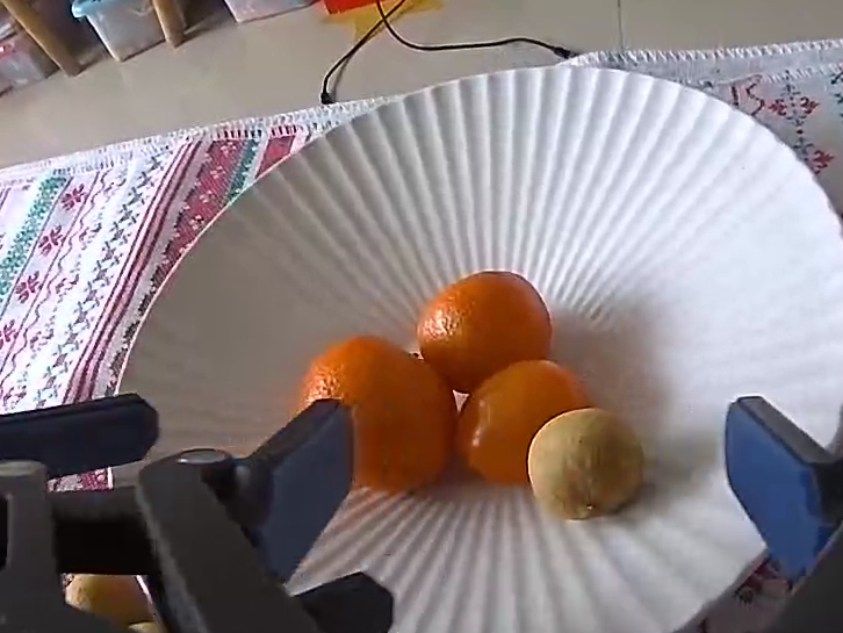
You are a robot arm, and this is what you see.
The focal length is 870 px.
Give your best guess for how wide the small brown round fruit at pixel <581, 459> is.
Answer:
It measures about 2.7 cm.
Who's farther from the camera here, the white ribbed plate or the small brown round fruit at pixel <581, 459>?
Answer:
The white ribbed plate.
What's the depth to the big orange at pixel <401, 407>?
Answer:
That's 21.2 cm.
